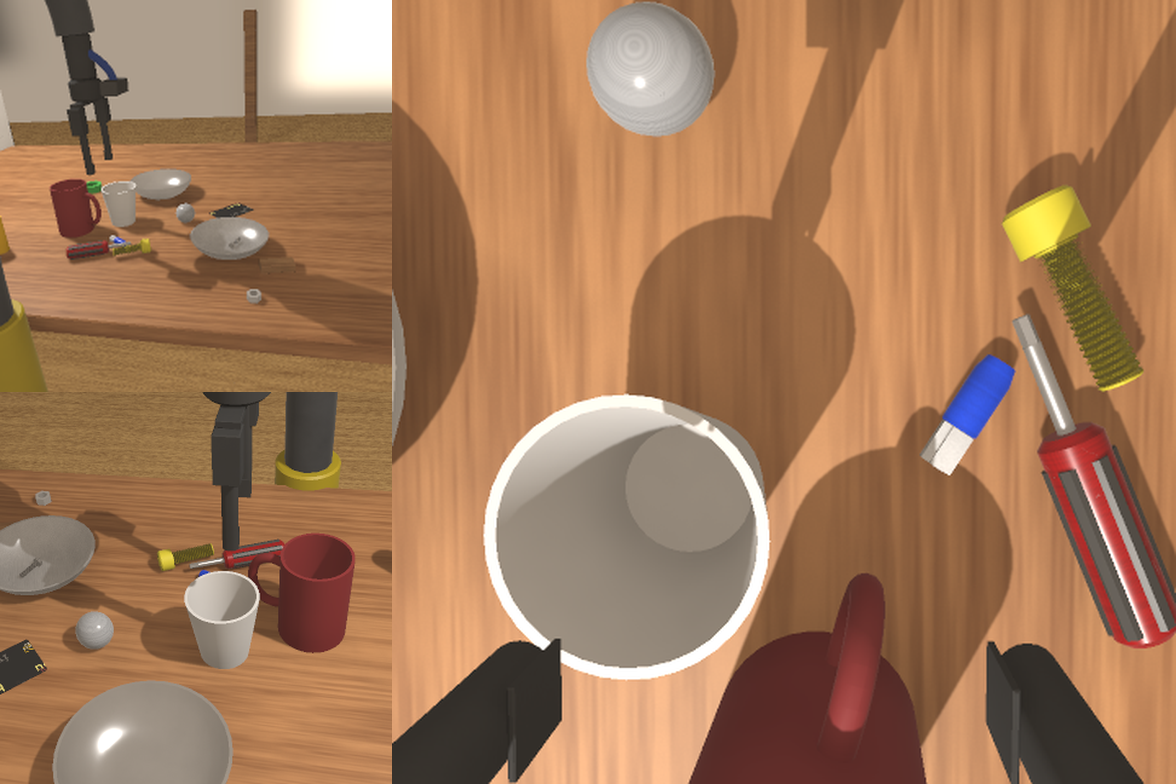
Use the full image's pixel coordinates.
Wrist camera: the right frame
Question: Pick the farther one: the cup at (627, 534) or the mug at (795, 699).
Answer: the cup

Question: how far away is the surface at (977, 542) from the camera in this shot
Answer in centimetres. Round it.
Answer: 27 cm

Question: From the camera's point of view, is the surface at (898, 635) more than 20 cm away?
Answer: yes

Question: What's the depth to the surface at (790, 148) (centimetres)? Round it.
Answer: 27 cm

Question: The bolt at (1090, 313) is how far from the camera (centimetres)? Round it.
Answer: 25 cm

